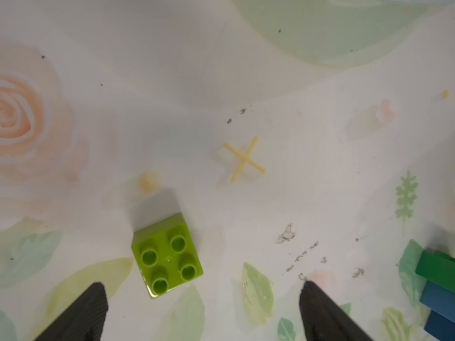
<question>Given the gripper's current pointing direction, how far ahead of the fingertips is the green brick at (x=162, y=246)? I need it in cm.</question>
<answer>approx. 3.4 centimetres</answer>
<question>In this wrist-cam shot, is the green brick at (x=162, y=246) on the left or the right side of the fingers?</question>
<answer>left</answer>
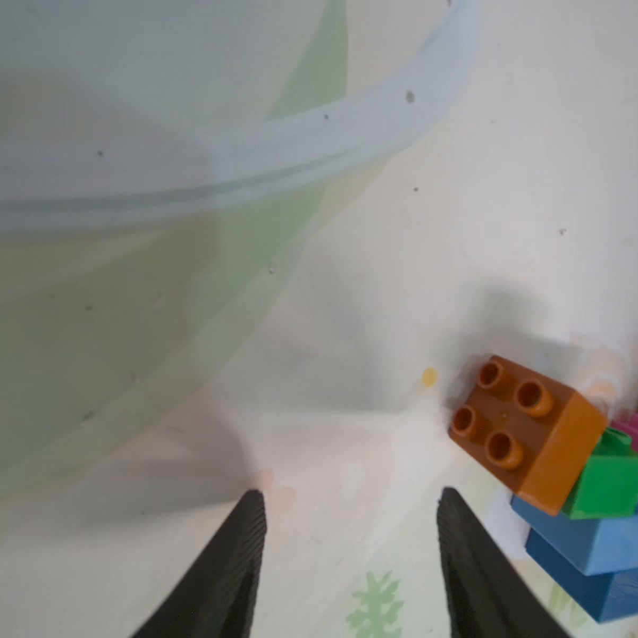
<question>Given the gripper's current pointing direction, how far ahead of the fingertips is the green brick at (x=604, y=495)? I need it in cm.</question>
<answer>approx. 1.4 centimetres</answer>
<question>In this wrist-cam shot, is the green brick at (x=604, y=495) on the left or the right side of the fingers?</question>
<answer>right</answer>
